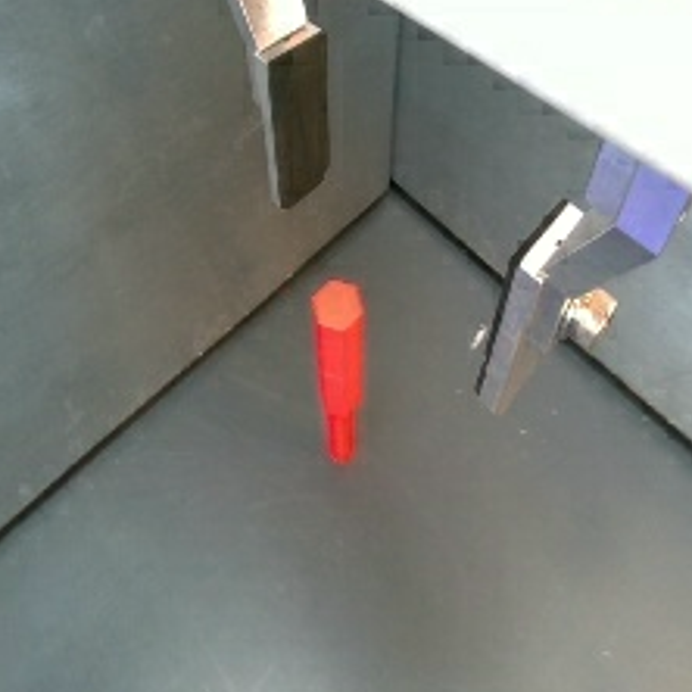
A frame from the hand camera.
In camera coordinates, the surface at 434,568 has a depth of 0.26 meters.
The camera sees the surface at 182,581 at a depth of 0.26 meters.
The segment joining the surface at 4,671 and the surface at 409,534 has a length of 0.21 meters.
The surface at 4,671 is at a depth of 0.24 meters.
